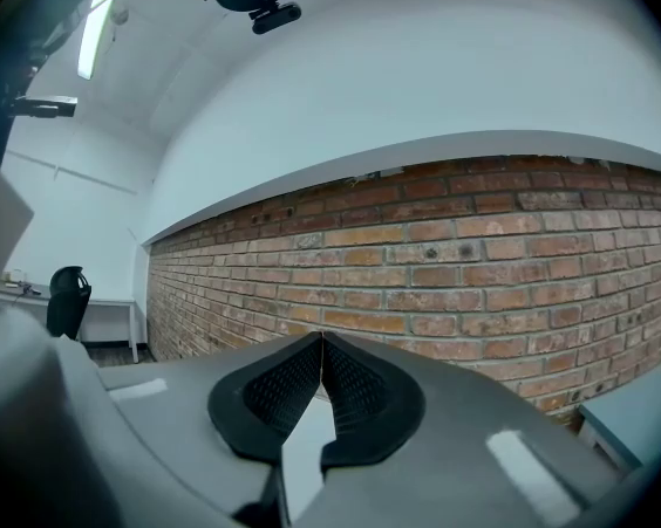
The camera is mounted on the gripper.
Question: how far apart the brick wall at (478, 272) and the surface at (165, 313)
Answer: 77.2 inches.

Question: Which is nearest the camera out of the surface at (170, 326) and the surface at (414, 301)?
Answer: The surface at (414, 301).

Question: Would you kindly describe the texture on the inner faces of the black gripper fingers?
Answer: The inner faces have a fine, repeating textured pattern of small raised or recessed marks.

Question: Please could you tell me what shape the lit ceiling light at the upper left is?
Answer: It is a long, narrow strip, roughly rectangular.

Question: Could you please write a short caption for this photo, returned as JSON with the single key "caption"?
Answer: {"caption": "A wide-angle view past black gripper fingers toward an indoor wall, with a dark chair by a desk in the background"}

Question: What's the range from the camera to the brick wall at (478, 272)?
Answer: 13.4 inches.

